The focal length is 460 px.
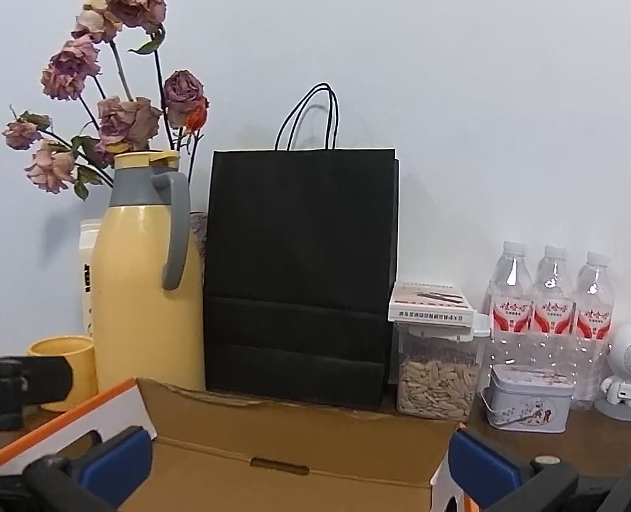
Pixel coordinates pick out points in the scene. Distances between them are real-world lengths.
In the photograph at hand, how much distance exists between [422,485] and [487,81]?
21.40 inches

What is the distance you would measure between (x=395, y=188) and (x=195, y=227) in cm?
27.4

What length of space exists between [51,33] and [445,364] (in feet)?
3.245

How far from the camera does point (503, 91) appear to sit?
0.598 meters

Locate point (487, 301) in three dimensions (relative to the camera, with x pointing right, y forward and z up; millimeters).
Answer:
(246, 620, -60)

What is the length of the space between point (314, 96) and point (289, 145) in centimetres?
8.5

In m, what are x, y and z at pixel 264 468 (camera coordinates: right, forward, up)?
(-0.048, 0.396, -0.200)

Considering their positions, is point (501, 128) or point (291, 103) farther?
point (291, 103)

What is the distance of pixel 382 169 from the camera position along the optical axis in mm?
531

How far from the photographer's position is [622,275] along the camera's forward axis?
570mm

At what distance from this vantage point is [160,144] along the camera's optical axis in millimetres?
586

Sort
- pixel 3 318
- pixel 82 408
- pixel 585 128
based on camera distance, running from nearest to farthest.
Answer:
1. pixel 82 408
2. pixel 585 128
3. pixel 3 318

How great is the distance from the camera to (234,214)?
0.599 meters

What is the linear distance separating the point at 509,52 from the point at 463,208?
0.254m

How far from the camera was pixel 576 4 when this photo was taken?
551 millimetres

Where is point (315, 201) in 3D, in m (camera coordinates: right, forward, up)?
(0.000, 0.567, 0.069)

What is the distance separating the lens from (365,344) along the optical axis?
1.809 feet

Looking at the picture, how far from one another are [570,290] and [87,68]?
0.708 m

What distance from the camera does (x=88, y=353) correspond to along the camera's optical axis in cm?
50.4

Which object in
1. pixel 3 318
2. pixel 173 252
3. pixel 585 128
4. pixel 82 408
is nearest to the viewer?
pixel 82 408

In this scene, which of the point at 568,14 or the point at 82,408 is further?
the point at 568,14

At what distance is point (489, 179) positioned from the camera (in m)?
0.614
